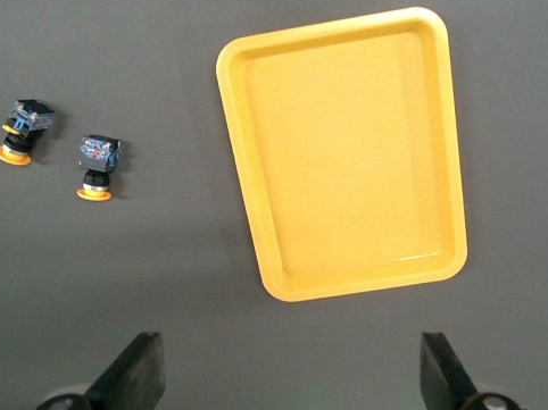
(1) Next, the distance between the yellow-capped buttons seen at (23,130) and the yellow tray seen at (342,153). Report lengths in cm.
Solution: 38.9 cm
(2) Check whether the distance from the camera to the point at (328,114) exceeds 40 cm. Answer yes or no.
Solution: yes
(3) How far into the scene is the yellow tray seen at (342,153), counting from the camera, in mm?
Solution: 545 mm
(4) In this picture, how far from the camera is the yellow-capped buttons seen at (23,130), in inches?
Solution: 21.8 in
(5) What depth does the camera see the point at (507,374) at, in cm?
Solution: 60.7 cm
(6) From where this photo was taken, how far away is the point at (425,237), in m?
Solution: 0.563 m
